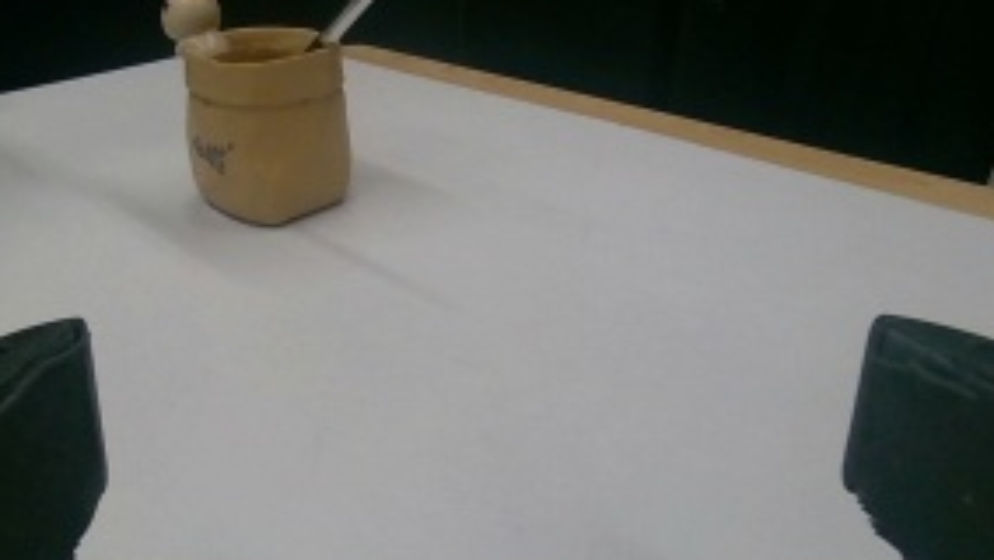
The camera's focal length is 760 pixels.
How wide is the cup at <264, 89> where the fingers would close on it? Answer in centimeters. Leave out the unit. 7.5
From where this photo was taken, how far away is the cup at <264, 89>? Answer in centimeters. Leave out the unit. 33.1
